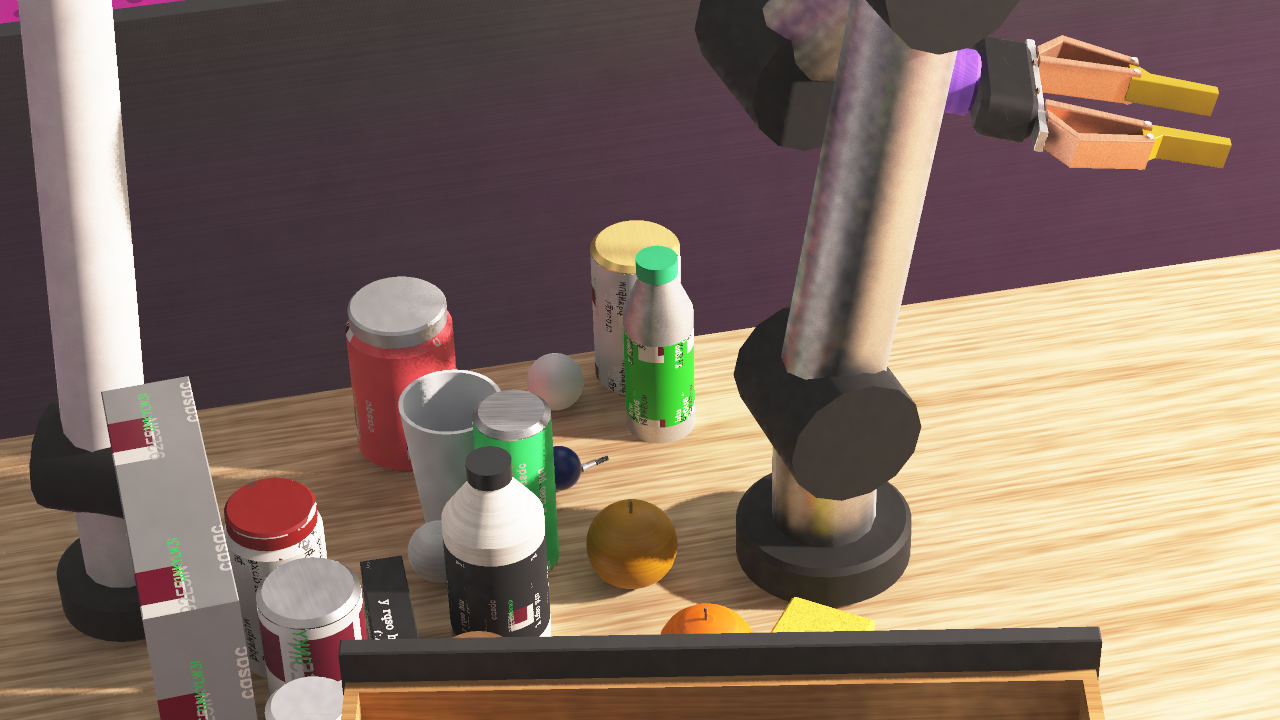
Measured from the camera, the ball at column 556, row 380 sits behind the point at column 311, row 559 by 0.28 m.
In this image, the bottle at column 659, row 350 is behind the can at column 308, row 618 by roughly 0.27 m.
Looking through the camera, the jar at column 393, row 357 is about 1.94 m away.
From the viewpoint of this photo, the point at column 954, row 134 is 2.36 m away.
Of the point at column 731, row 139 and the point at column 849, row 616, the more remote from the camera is the point at column 731, row 139.
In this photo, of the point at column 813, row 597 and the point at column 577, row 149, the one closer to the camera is the point at column 813, row 597.
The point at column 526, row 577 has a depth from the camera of 1.80 m.
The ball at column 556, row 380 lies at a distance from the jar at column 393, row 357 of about 0.15 m.
